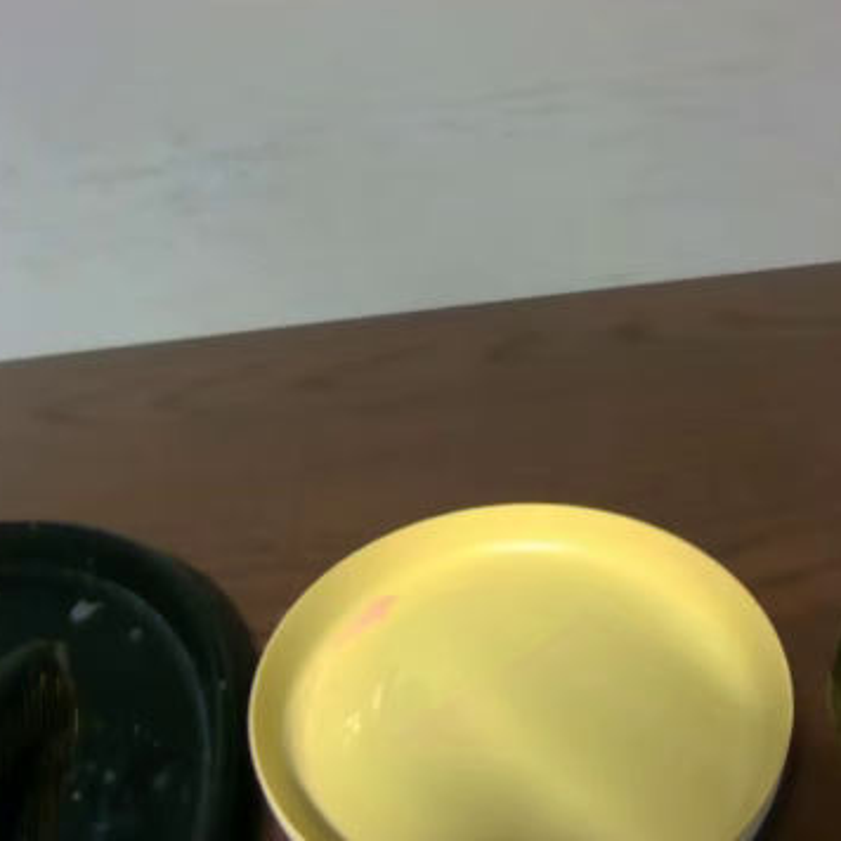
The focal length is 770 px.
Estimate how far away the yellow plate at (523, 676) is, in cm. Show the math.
Real size ≈ 18.5 cm
Edges: (258, 673), (787, 673)
Size in the image = 787 - 258 = 529 px
Distance = focal length * real size / size in the image = 770 * 18.5 / 529 = 26.9 cm
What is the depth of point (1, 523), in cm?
41.1
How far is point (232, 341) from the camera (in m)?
0.62
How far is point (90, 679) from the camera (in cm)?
32.4
